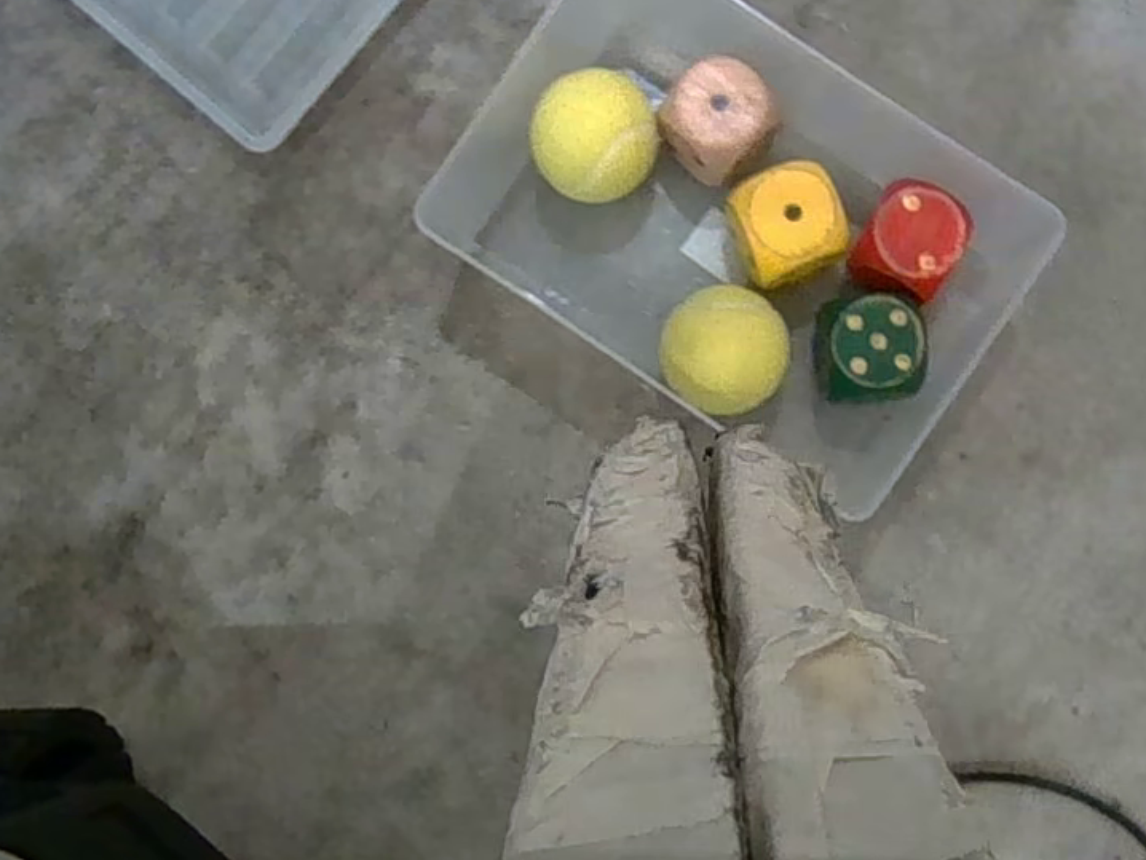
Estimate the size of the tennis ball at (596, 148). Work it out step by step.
Real span ≈ 6.3 cm
Edge pixels: (571, 72), (613, 198)
Apparent span = √((613 - 571)² + (198 - 72)²) = 133 px
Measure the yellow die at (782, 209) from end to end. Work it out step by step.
Real span ≈ 5.4 cm
Edge pixels: (766, 169), (808, 272)
Apparent span = √((808 - 766)² + (272 - 169)²) = 111 px
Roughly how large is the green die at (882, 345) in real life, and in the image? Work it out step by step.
Real span ≈ 5.4 cm
Edge pixels: (812, 352), (925, 342)
Apparent span = √((925 - 812)² + (352 - 342)²) = 113 px
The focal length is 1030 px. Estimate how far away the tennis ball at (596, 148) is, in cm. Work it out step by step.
Depth = focal length × real span / apparent span = 1030 × 6.3 / 133 = 48.8 cm
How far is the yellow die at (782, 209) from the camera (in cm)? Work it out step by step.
Depth = focal length × real span / apparent span = 1030 × 5.4 / 111 = 50.1 cm
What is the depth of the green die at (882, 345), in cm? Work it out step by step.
Depth = focal length × real span / apparent span = 1030 × 5.4 / 113 = 49.2 cm
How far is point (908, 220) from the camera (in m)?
0.50
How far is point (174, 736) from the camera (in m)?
0.57
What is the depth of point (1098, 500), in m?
0.54
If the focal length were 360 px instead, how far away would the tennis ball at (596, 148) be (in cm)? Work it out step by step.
Depth = focal length × real span / apparent span = 360 × 6.3 / 133 = 17.1 cm
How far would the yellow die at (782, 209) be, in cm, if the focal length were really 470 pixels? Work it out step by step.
Depth = focal length × real span / apparent span = 470 × 5.4 / 111 = 22.9 cm
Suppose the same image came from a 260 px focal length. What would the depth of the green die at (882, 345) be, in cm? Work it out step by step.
Depth = focal length × real span / apparent span = 260 × 5.4 / 113 = 12.4 cm
